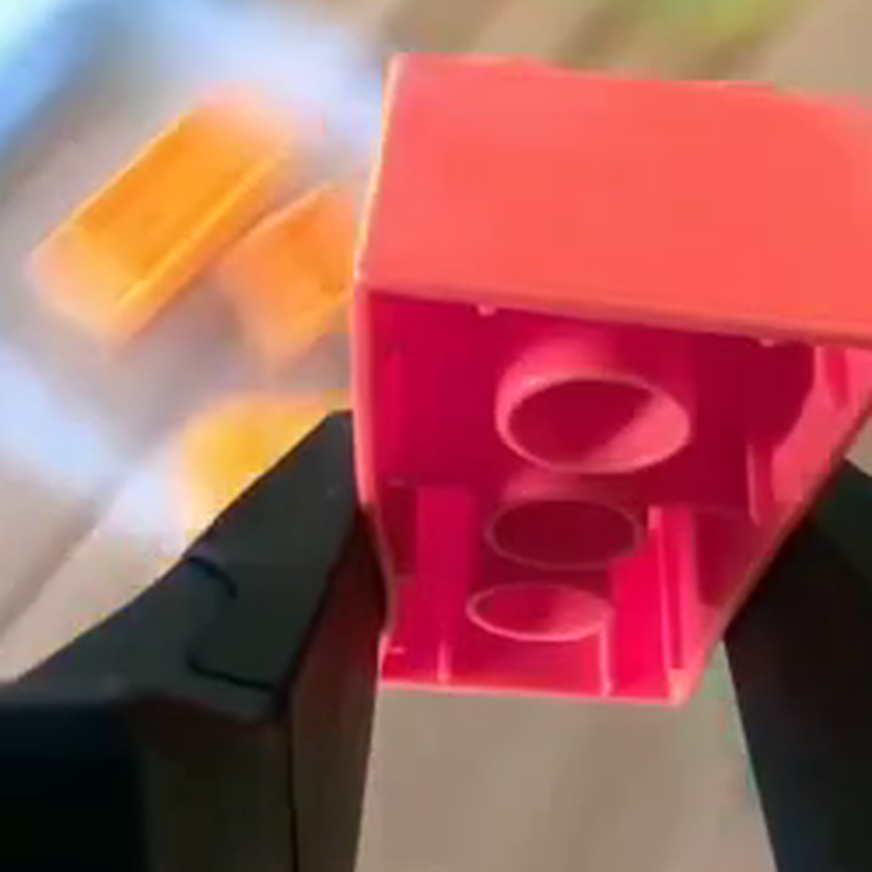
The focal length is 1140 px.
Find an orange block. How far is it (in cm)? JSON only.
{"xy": [145, 232], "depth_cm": 32.2}
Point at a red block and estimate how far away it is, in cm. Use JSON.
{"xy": [635, 313], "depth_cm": 6.3}
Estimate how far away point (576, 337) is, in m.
0.068
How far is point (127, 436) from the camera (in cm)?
31.5
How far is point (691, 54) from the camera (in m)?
0.404
